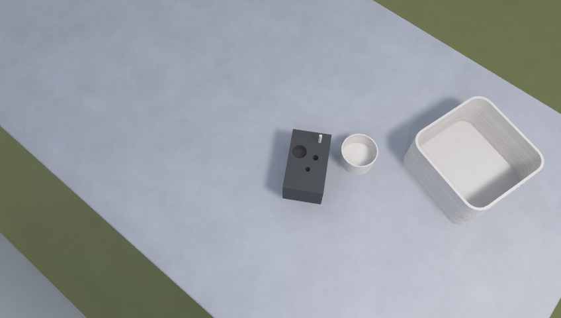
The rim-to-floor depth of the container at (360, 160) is 3.0cm.
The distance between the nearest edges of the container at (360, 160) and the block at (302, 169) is 2.0cm.
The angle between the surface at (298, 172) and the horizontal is 0°.
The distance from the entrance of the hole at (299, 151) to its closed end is 1.4cm.
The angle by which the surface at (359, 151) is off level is 0°.
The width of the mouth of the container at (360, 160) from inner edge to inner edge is 5.9cm.
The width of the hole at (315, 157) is 1.0cm.
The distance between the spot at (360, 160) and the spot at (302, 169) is 12.0cm.
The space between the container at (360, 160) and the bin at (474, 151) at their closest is 5.2cm.
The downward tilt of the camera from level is 66°.
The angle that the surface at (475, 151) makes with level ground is 0°.
